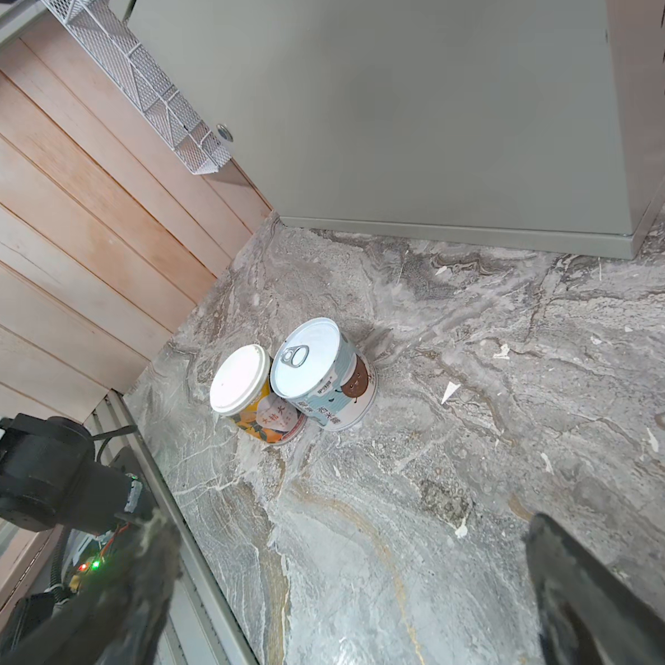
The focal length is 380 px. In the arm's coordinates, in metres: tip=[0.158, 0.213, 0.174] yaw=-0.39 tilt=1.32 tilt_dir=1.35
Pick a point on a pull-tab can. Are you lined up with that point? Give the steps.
Pull-tab can: pixel (320, 371)
Where the gripper would land if lowered straight down: (524, 636)
Offset right in the image ≈ -0.090 m
Offset up in the image ≈ 0.158 m
Image right, in the arm's axes = (cos(yaw), sin(yaw)) = (cos(-0.39), sin(-0.39)) = (0.925, -0.380)
Image up, in the arm's axes = (-sin(yaw), cos(yaw)) = (0.380, 0.925)
Move = offset right * image right + offset up * image up = -0.090 * (0.925, -0.380) + 0.158 * (0.380, 0.925) = (-0.023, 0.180) m
Target = tip + move = (0.158, 0.213) + (-0.023, 0.180) = (0.135, 0.393) m
Length of the move = sqrt((-0.023)^2 + 0.180^2) = 0.181 m
Lined up (within 0.02 m)? 0.181 >= 0.02, so no
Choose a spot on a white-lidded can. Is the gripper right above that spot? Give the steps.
White-lidded can: pixel (242, 388)
Where the gripper would land if lowered straight down: (524, 636)
Offset right in the image ≈ -0.164 m
Offset up in the image ≈ 0.165 m
Image right, in the arm's axes = (cos(yaw), sin(yaw)) = (cos(-0.39), sin(-0.39)) = (0.925, -0.380)
Image up, in the arm's axes = (-sin(yaw), cos(yaw)) = (0.380, 0.925)
Move = offset right * image right + offset up * image up = -0.164 * (0.925, -0.380) + 0.165 * (0.380, 0.925) = (-0.089, 0.215) m
Target = tip + move = (0.158, 0.213) + (-0.089, 0.215) = (0.069, 0.428) m
Length of the move = sqrt((-0.089)^2 + 0.215^2) = 0.233 m
Lined up (within 0.02 m)? 0.233 >= 0.02, so no
